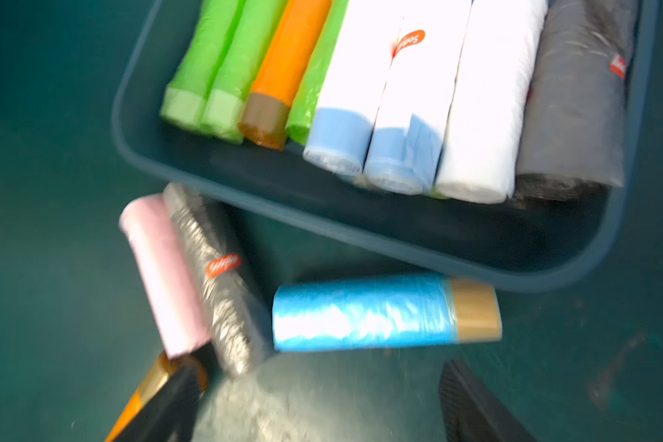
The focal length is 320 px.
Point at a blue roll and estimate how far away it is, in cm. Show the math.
Location: (363, 312)
Endpoints: (272, 319), (498, 304)
Span in the image = sqrt((498 - 272)^2 + (319 - 304)^2) = 226 px
Actual span ≈ 14.7 cm
Depth = focal length * actual span / span in the image = 320 * 14.7 / 226 = 20.8 cm
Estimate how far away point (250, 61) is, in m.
0.277
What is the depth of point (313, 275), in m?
0.268
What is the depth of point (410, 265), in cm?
25.2
